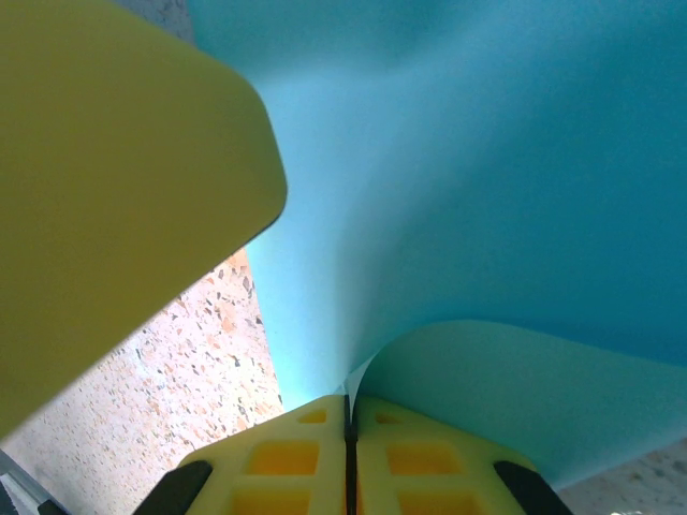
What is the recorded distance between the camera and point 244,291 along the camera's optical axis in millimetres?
103

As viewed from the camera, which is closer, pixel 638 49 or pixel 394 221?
pixel 638 49

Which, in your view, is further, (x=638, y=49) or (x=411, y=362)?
(x=411, y=362)

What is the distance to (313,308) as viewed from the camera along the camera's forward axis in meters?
0.091

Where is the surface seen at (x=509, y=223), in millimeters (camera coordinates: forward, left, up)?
(61, -24, 6)

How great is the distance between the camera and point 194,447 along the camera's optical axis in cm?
15.3

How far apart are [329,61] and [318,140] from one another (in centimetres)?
1.3

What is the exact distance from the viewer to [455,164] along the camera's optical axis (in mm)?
63

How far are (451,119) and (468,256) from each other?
0.069 ft

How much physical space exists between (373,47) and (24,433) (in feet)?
1.406

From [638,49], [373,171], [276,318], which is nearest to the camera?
[638,49]

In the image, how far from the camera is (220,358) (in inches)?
4.77

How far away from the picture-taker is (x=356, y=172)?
73mm

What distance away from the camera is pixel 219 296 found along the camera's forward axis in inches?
4.34

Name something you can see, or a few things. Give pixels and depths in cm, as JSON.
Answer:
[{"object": "paper", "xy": [483, 161], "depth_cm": 6.0}]

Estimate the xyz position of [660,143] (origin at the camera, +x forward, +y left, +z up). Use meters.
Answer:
(0.048, -0.036, 0.014)

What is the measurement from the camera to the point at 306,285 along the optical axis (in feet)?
0.295

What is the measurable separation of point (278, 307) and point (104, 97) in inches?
2.78
